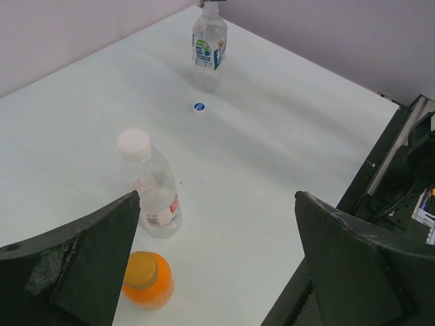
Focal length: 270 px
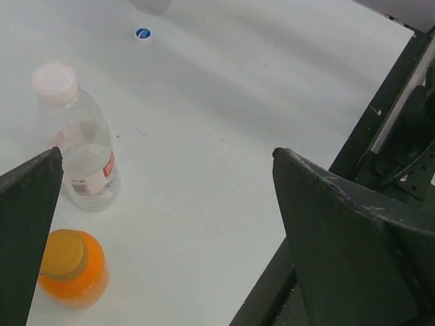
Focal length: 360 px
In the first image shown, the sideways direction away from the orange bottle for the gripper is right.
